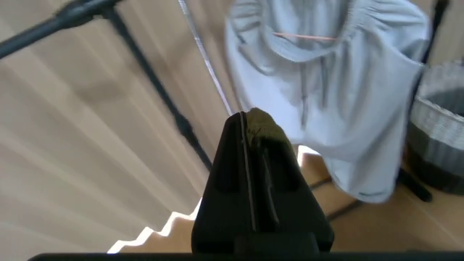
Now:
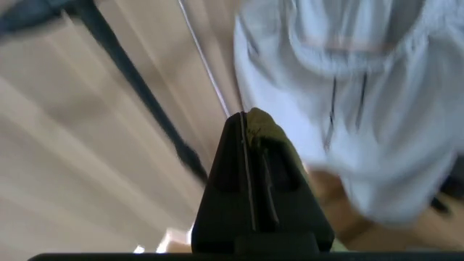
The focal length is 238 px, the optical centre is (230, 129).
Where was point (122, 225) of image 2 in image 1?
[132, 196]
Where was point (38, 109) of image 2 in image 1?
[69, 89]
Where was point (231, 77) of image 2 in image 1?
[225, 66]
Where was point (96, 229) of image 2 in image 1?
[110, 198]
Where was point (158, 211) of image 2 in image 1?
[164, 186]
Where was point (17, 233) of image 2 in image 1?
[48, 195]
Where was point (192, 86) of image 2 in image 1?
[192, 73]
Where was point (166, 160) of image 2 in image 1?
[170, 138]
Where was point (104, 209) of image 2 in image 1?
[118, 181]
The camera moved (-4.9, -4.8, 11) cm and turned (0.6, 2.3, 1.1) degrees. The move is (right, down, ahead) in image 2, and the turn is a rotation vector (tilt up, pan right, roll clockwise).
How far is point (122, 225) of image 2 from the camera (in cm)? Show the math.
Match in image 1: (132, 196)
Lens distortion: small
Without the rotation = (132, 196) rotated by (-0.6, -2.3, -1.1) degrees = (122, 202)
Shift in y = 202 − 225 = -23 px
Pixels from centre = 202 − 129 = 73 px
Depth = (focal length × move down − pixels from centre × move ahead) ÷ shift = (238 × (-4.8) − 73 × 11) ÷ (-23) = (-1142.4 − 803) ÷ (-23) = -1945.4 ÷ (-23) = 84.6 cm
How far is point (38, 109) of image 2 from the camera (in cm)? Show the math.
Match in image 1: (69, 89)
Lens distortion: small
Without the rotation = (69, 89) rotated by (-0.6, -2.3, -1.1) degrees = (54, 94)
Shift in x = 54 − 38 = 16 px
Pixels from centre = 54 − 230 = -176 px
Depth = (focal length × move right − pixels from centre × move ahead) ÷ shift = (238 × (-4.9) − (-176) × 11) ÷ 16 = (-1166.2 − (-1936)) ÷ 16 = 769.8 ÷ 16 = 48.1 cm
